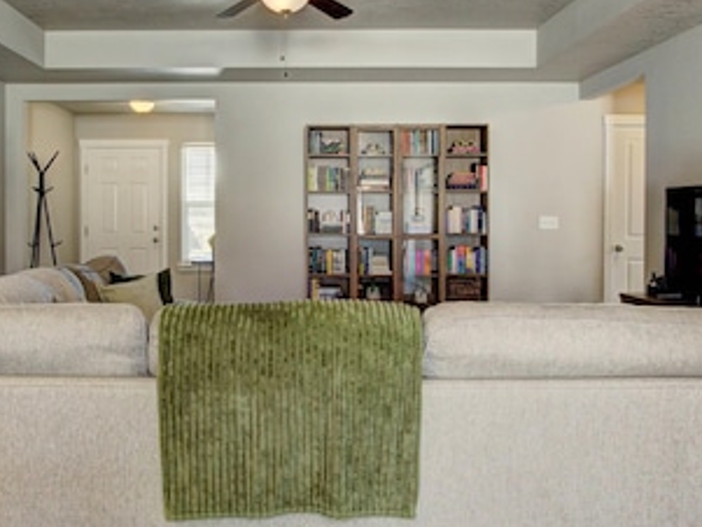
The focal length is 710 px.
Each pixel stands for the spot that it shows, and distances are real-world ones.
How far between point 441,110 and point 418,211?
894 mm

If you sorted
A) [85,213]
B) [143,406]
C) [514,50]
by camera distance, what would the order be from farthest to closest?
[85,213]
[514,50]
[143,406]

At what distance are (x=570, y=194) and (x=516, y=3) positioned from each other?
83.0 inches

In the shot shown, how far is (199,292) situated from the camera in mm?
7976

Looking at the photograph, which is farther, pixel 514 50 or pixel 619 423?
pixel 514 50

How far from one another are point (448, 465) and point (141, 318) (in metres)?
0.89

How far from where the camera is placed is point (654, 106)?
16.0ft

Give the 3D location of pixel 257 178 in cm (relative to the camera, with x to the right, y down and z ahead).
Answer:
(-82, -74, 600)

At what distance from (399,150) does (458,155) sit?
518 millimetres

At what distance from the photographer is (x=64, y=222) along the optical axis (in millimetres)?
7462

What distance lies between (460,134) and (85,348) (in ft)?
16.1

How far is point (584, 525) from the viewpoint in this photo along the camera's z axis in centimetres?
193

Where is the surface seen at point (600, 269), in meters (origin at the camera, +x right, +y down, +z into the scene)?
(2.13, 0.03, 6.37)

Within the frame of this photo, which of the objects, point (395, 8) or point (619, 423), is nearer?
point (619, 423)

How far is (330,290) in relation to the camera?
6.27 meters

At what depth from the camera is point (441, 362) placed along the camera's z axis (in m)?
1.87

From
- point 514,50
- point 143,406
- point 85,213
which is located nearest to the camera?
point 143,406

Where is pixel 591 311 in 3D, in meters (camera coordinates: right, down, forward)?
(0.64, 0.12, 1.99)

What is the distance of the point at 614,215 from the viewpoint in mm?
6327

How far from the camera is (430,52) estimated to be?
539cm

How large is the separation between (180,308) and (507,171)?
15.8 feet

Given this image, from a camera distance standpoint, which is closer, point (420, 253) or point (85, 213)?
point (420, 253)

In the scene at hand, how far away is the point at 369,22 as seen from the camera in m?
5.07
